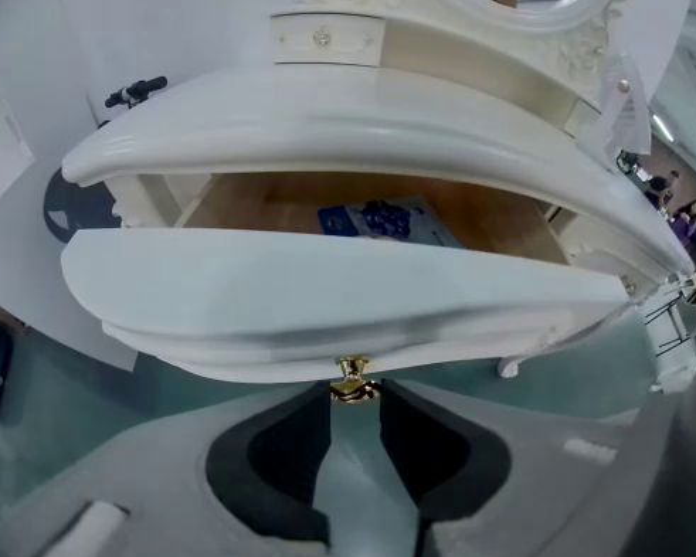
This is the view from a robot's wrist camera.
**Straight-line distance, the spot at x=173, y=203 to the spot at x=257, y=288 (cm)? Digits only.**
18.1

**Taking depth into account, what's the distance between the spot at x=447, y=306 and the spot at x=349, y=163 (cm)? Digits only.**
9.1

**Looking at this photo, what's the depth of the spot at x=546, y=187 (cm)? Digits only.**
10.9

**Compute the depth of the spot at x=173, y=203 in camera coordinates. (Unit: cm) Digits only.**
18.4

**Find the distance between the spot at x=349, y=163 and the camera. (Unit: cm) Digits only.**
10.7

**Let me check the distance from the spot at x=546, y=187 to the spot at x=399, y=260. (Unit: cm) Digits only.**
12.8

